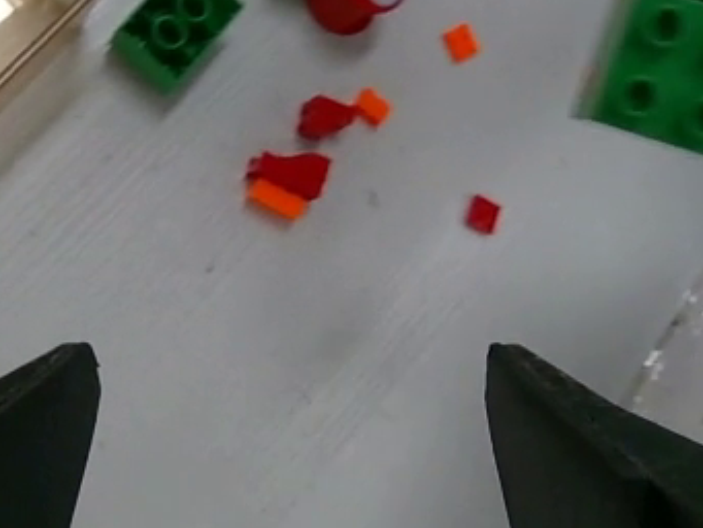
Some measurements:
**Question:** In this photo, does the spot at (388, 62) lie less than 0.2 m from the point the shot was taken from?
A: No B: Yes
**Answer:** A

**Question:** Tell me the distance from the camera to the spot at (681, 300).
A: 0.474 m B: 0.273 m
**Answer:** A

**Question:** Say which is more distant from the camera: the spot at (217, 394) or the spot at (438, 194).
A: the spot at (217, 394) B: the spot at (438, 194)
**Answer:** B

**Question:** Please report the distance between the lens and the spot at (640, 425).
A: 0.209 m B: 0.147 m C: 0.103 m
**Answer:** C

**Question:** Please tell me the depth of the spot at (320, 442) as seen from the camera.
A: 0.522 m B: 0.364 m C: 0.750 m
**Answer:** B

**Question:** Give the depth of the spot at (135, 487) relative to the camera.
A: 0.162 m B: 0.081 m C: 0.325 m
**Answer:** C

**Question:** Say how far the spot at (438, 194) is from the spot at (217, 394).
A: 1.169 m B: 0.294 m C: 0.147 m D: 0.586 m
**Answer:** C

